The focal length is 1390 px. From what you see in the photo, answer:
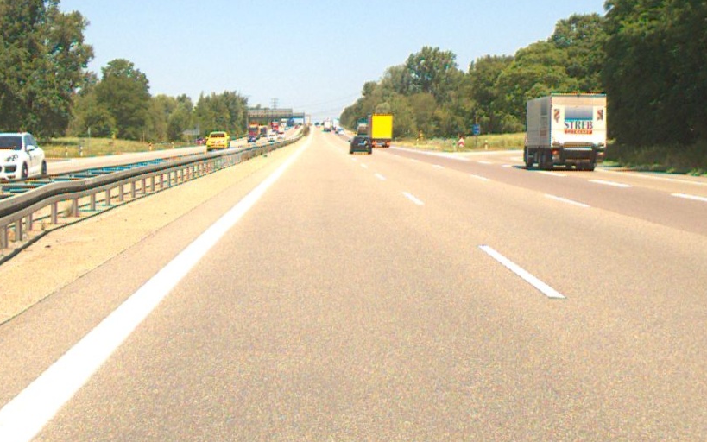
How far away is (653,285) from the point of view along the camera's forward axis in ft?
48.1

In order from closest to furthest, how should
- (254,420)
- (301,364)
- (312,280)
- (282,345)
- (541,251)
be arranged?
(254,420), (301,364), (282,345), (312,280), (541,251)

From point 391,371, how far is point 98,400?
81.3 inches

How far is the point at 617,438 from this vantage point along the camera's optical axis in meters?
7.20

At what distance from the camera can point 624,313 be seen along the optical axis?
12.3 metres

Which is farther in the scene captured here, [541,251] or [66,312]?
[541,251]

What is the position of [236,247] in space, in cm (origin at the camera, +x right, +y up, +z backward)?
(-157, -34, -1887)

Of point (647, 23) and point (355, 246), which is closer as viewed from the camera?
point (355, 246)

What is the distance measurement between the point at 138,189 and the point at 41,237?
13168mm

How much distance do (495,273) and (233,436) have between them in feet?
29.1

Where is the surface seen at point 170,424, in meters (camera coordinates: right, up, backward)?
(-0.97, -1.02, -7.44)

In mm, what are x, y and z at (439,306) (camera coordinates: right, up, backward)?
(777, -723, -12599)

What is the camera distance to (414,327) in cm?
1120

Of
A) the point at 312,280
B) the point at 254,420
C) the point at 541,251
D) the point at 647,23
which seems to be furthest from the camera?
the point at 647,23

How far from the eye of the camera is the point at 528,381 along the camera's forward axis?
8.90 metres

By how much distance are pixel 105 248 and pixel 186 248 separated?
1073mm

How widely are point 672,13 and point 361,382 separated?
2578 inches

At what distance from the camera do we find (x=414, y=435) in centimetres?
717

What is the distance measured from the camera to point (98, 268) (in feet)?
52.2

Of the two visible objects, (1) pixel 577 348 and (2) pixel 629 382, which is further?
(1) pixel 577 348

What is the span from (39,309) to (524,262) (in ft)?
22.8

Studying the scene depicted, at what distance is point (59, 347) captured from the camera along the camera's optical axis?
32.8 ft

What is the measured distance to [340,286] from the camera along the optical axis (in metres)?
14.2
